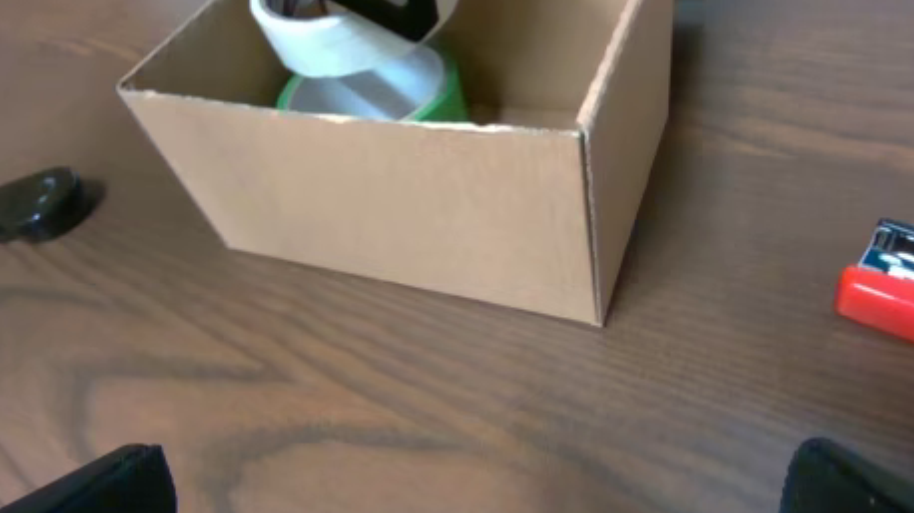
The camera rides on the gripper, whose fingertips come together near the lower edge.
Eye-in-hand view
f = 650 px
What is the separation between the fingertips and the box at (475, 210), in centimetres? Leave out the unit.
13.7
